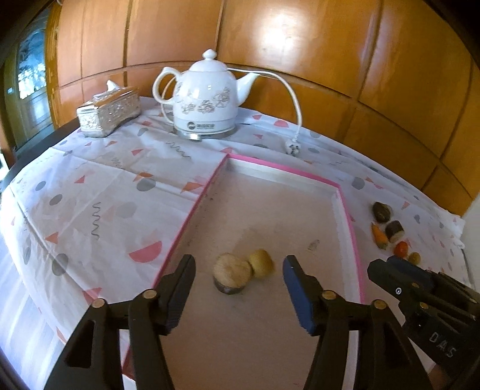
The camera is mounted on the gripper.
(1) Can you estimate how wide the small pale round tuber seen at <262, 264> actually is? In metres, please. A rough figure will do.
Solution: ~0.02 metres.
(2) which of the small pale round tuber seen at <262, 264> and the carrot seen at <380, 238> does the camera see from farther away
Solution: The carrot.
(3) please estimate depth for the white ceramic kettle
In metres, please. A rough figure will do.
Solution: ~0.30 metres.
